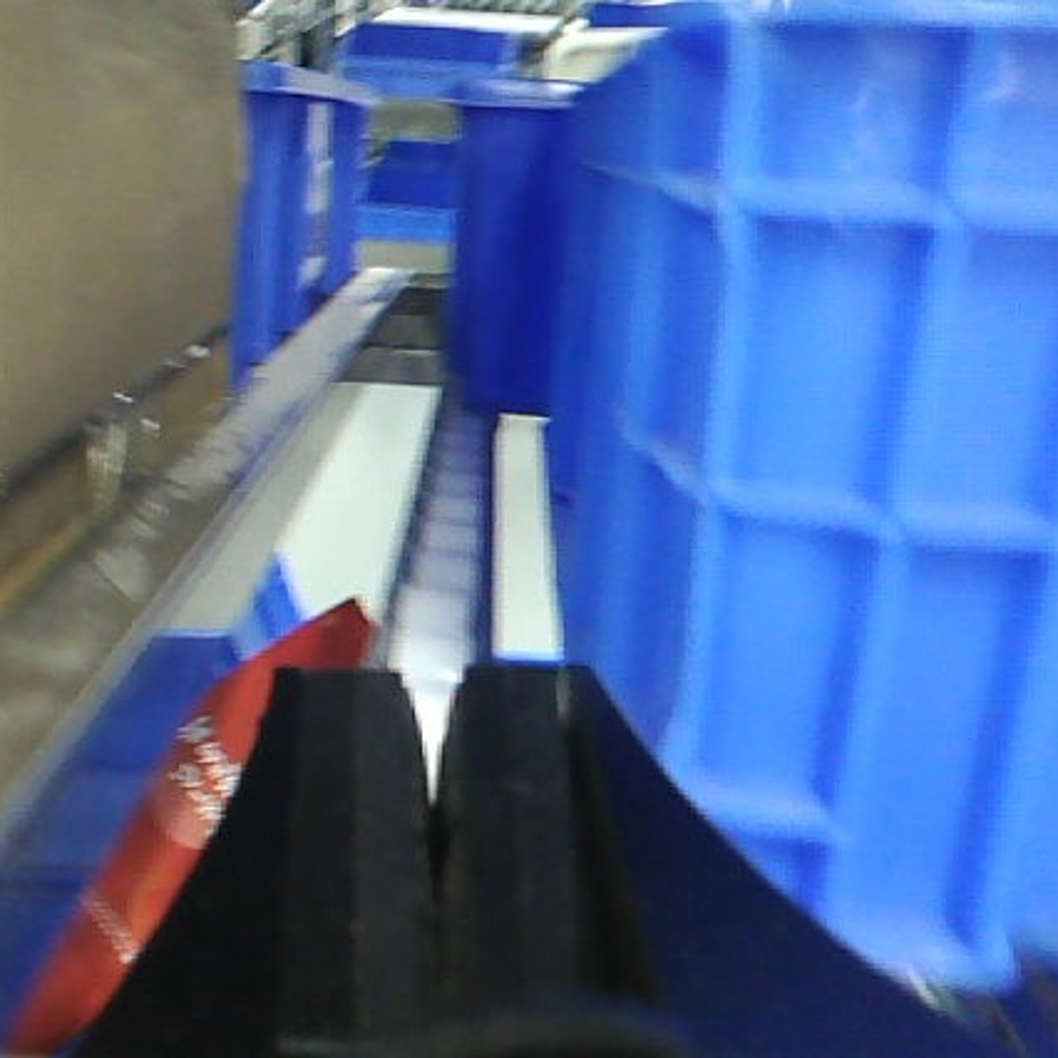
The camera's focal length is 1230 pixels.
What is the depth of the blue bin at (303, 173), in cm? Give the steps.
True span ≈ 14.7 cm
Edge pixels: (296, 326), (308, 71)
Apparent span = √((308 - 296)² + (326 - 71)²) = 255 px
Depth = focal length · true span / apparent span = 1230 · 14.7 / 255 = 70.9 cm
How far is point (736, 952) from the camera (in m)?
0.07
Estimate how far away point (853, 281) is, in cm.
20.6
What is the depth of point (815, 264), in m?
0.21
